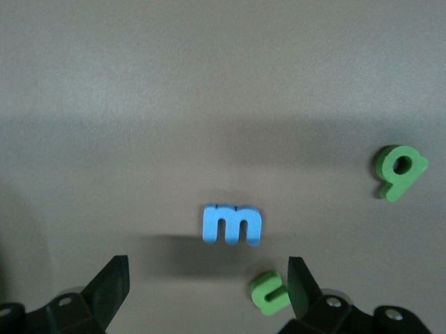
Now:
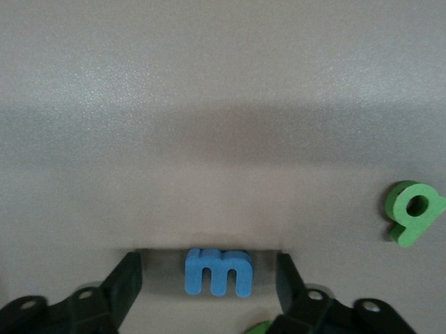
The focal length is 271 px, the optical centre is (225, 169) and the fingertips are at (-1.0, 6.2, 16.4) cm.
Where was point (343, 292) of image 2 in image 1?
[339, 245]
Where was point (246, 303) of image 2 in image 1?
[255, 255]
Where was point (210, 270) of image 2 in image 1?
[225, 221]
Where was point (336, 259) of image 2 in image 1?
[333, 216]
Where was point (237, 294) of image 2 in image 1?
[248, 243]
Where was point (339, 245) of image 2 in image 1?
[334, 204]
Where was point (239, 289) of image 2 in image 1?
[250, 238]
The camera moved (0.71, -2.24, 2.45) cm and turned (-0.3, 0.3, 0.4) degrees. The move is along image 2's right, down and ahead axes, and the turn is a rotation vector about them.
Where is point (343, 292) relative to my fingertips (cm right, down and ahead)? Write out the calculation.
Match in image 1: (339, 245)
Lens distortion: small
With the camera's turn undone = (339, 245) rotated by (0.3, -0.3, -0.4) degrees = (338, 243)
Shift in y = 243 − 292 = -49 px
Pixels from centre = 243 − 169 = 74 px
Depth = (focal length × move down − pixels from centre × move ahead) ÷ shift = (271 × (-2.24) − 74 × 2.45) ÷ (-49) = (-607.04 − 181.3) ÷ (-49) = -788.34 ÷ (-49) = 16.1 cm
Right of the camera = (x − centre x) × depth ÷ focal length = (343 − 225) × 16.1 ÷ 271 = 7.0 cm
Down from the camera = (y − centre y) × depth ÷ focal length = (292 − 169) × 16.1 ÷ 271 = 7.3 cm
Offset = (right, down, depth) − fingertips = (7.0, 7.3, 16.1) − (-1.0, 6.2, 16.4) = (8.0, 1.1, -0.3) cm
Between the fingers? no
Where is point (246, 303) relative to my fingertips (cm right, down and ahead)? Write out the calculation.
Match in image 1: (255, 255)
Lens distortion: small
With the camera's turn undone = (255, 255) rotated by (0.3, -0.3, -0.4) degrees = (254, 253)
Shift in y = 253 − 303 = -50 px
Pixels from centre = 253 − 169 = 84 px
Depth = (focal length × move down − pixels from centre × move ahead) ÷ shift = (271 × (-2.24) − 84 × 2.45) ÷ (-50) = (-607.04 − 205.8) ÷ (-50) = -812.84 ÷ (-50) = 16.3 cm
Right of the camera = (x − centre x) × depth ÷ focal length = (246 − 225) × 16.3 ÷ 271 = 1.3 cm
Down from the camera = (y − centre y) × depth ÷ focal length = (303 − 169) × 16.3 ÷ 271 = 8.1 cm
Offset = (right, down, depth) − fingertips = (1.3, 8.1, 16.3) − (-1.0, 6.2, 16.4) = (2.3, 1.9, -0.1) cm
Between the fingers? no
